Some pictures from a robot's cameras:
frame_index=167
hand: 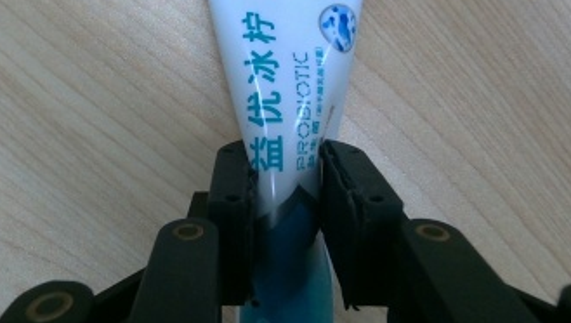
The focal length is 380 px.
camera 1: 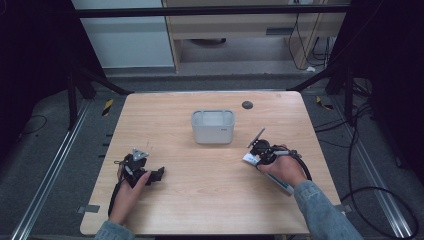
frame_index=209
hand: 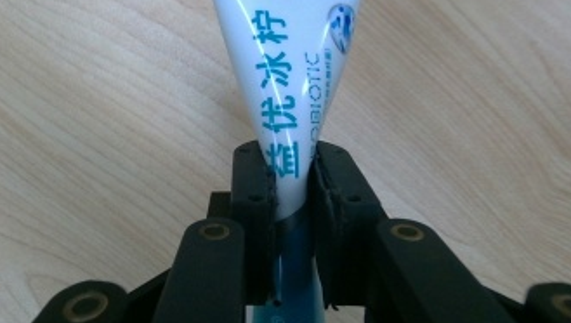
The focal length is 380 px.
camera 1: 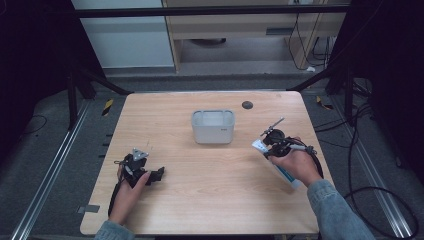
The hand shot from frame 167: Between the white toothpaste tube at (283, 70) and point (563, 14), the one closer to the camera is the white toothpaste tube at (283, 70).
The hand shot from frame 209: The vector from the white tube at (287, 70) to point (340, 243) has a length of 1.5 inches.
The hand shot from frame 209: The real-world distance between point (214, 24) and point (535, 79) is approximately 6.0 inches.
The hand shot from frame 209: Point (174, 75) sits 6.4 inches from the camera.
